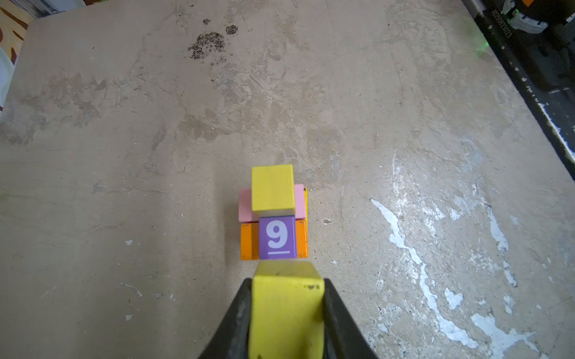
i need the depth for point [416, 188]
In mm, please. 217
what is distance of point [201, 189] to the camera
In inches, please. 9.5
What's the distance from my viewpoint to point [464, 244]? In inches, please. 7.8
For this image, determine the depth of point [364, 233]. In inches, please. 8.2
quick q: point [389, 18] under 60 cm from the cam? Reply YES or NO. YES
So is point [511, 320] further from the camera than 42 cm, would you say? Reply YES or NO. NO
